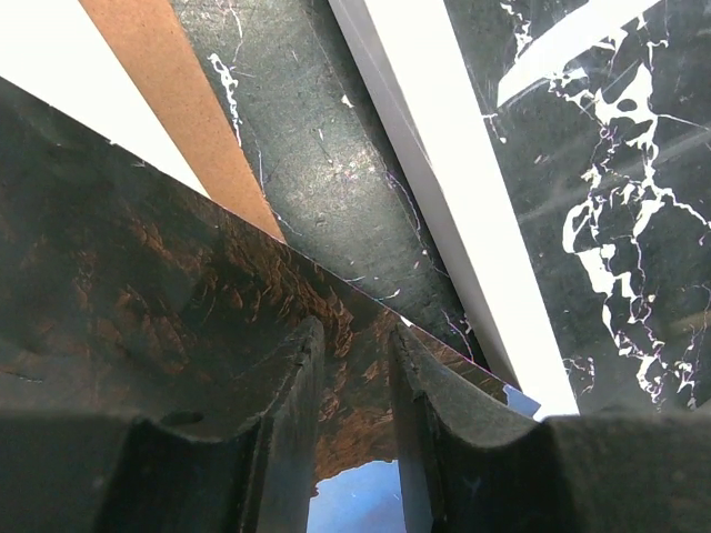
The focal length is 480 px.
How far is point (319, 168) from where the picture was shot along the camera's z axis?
15.0cm

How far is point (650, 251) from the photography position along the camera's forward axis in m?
0.213

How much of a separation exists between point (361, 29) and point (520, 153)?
0.075 meters

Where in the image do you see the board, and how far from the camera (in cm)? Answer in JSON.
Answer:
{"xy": [177, 100], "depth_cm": 12.8}

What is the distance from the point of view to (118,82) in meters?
0.122

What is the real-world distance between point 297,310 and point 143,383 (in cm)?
5.2

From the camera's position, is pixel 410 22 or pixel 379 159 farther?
pixel 379 159

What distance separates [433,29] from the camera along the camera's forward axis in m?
0.125

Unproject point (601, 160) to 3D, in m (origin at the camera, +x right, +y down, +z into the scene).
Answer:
(0.096, -0.041, 0.186)

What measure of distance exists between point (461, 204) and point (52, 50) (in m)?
0.113

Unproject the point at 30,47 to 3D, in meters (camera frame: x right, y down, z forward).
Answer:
(-0.077, -0.052, 0.113)

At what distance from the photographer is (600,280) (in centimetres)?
20.9

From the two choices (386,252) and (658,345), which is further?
(658,345)

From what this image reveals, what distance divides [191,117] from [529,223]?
0.126 meters

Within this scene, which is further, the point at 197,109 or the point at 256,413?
the point at 197,109

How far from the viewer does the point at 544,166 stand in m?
0.178

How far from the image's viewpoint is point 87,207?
0.128 meters

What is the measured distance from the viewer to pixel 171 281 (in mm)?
141
